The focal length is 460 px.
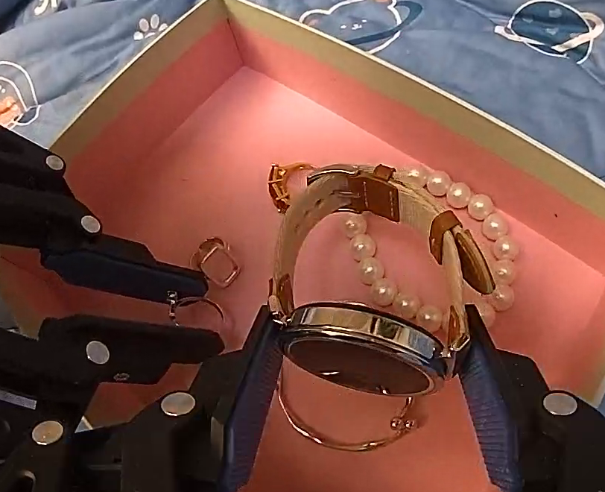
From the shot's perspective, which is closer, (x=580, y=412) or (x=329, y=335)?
(x=580, y=412)

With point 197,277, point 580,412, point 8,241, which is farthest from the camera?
point 197,277

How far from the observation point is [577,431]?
6.4 cm

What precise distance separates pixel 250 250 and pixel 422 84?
9.0 cm

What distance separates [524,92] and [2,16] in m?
0.34

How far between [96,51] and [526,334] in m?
0.26

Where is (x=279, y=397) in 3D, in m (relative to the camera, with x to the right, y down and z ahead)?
(-0.009, 0.054, 0.158)

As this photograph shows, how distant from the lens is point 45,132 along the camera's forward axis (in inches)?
8.52

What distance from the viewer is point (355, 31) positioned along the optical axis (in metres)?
0.21

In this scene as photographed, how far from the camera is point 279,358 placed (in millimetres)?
114

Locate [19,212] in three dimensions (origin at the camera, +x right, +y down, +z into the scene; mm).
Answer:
(-88, -8, 122)

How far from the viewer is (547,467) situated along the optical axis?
63 mm

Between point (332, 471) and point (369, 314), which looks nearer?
point (369, 314)

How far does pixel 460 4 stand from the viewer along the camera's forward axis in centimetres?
20.6

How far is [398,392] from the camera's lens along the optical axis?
0.395 ft

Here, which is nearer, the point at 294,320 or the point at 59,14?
the point at 294,320

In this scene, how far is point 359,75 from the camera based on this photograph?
15.8 cm

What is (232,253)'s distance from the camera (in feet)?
0.59

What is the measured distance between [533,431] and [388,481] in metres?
0.09

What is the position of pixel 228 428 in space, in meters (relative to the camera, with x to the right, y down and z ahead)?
(-0.014, 0.034, 0.079)

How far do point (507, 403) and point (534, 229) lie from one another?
10.2 centimetres

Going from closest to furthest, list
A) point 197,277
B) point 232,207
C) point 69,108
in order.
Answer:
point 197,277
point 232,207
point 69,108
